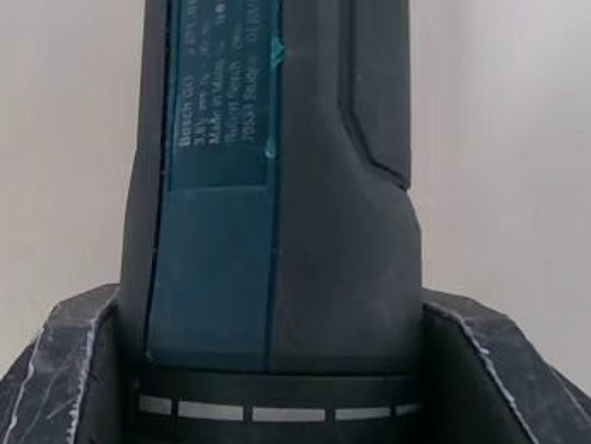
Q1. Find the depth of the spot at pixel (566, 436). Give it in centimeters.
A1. 6.4 centimeters

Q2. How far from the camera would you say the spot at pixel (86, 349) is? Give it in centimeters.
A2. 6.9 centimeters

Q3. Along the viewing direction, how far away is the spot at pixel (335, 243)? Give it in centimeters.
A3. 7.3 centimeters

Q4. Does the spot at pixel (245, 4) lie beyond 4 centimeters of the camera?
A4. yep

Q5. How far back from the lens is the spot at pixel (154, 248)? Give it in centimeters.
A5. 7.5 centimeters

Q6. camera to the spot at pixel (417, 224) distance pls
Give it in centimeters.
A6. 8.0 centimeters

